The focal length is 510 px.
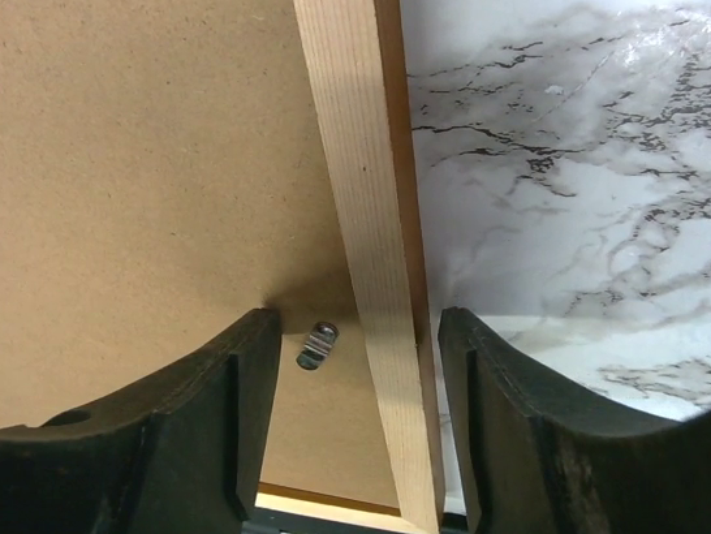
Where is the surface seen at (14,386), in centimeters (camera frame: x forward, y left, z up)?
(24.4, 15.7, -5.5)

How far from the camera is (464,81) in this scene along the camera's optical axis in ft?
0.36

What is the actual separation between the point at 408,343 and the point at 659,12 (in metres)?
0.10

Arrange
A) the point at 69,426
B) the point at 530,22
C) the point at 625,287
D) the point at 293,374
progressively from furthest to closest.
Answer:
the point at 293,374 → the point at 625,287 → the point at 530,22 → the point at 69,426

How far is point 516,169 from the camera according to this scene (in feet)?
0.39

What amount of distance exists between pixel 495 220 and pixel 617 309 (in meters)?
0.04

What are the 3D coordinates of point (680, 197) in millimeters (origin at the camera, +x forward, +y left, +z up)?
(113, -75, 16)

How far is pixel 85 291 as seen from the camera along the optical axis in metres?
0.18

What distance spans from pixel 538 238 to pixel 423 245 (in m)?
0.03

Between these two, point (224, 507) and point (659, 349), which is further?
point (659, 349)

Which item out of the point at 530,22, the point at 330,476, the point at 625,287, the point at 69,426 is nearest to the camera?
the point at 69,426

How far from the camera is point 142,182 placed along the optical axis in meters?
0.14

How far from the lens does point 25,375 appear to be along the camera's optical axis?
0.23m

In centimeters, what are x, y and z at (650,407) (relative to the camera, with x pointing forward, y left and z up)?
(16.1, -9.5, -4.5)

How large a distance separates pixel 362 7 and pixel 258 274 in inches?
3.37

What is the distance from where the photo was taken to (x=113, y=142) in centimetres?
13.7

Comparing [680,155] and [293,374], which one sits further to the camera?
[293,374]

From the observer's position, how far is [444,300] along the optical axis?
153 mm

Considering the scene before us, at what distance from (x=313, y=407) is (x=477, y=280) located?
0.08 meters

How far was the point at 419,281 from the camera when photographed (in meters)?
0.14

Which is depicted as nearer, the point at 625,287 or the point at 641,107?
the point at 641,107

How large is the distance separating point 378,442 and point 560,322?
86 mm

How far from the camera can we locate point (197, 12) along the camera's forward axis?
0.11m
